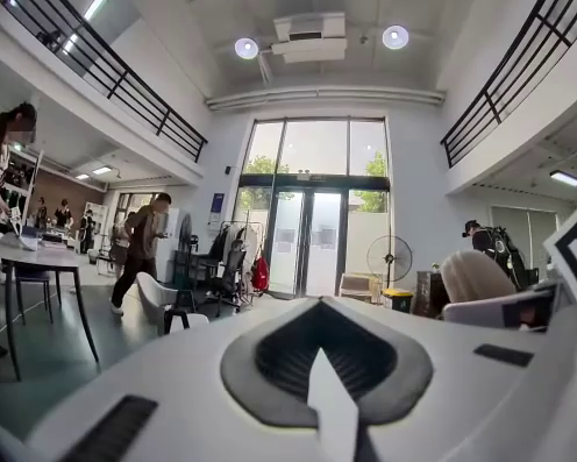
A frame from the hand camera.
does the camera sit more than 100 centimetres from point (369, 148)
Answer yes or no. yes
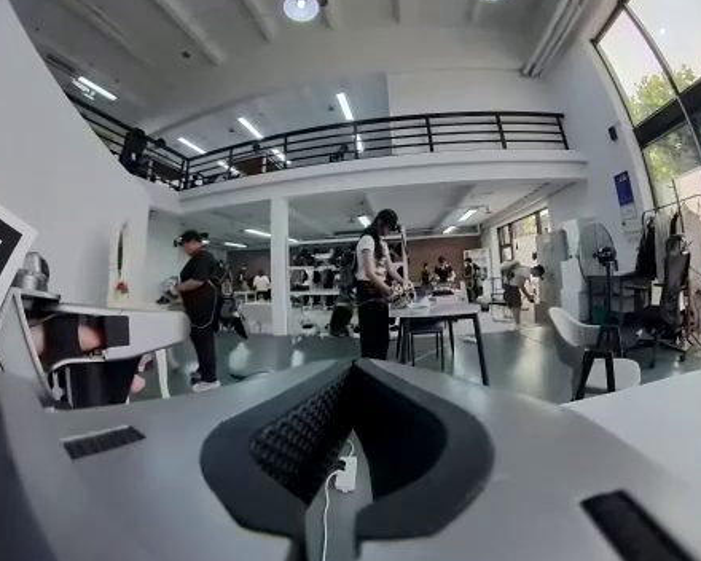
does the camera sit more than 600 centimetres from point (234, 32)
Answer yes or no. no
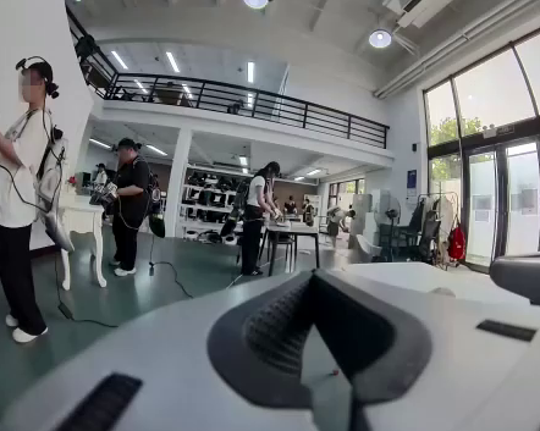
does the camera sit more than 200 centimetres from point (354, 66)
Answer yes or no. yes
